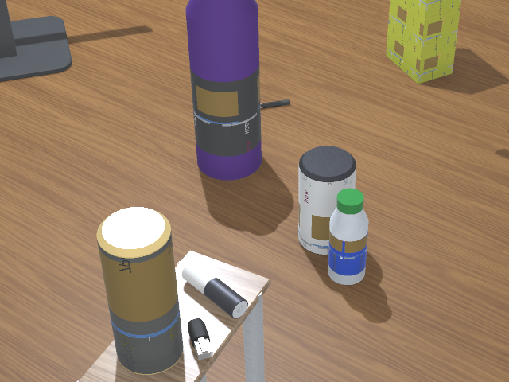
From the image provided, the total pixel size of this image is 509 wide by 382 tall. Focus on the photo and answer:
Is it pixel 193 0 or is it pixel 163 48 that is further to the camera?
pixel 163 48

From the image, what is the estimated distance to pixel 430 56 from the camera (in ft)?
4.68

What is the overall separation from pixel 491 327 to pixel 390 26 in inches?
22.38

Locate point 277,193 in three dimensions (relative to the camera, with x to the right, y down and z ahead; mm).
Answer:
(31, 4, 1259)

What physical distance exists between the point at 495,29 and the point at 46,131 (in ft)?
2.42

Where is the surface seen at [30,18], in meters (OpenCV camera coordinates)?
(-0.373, -0.287, 1.609)

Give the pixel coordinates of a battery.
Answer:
(215, 290)

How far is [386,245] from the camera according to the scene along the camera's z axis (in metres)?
1.18

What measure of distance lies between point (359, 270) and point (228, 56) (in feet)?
0.98

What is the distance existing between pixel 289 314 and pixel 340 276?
79 mm

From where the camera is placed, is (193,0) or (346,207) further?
(193,0)

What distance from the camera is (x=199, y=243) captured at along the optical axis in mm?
1189

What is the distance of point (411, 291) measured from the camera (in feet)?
3.67

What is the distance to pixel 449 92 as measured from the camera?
56.31 inches

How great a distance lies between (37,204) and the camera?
1253 millimetres

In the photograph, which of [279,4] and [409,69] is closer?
[409,69]

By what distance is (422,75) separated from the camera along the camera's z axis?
144.2 cm

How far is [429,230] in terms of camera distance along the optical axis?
119.8cm

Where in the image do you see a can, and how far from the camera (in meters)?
(321, 193), 1.102 meters
